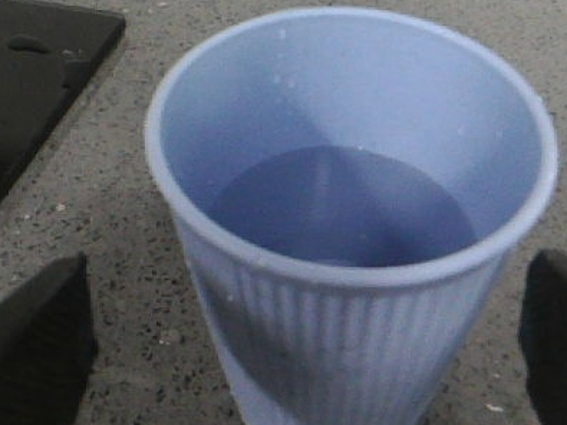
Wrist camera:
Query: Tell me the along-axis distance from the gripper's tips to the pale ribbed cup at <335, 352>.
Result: 0.013 m along the approach axis.
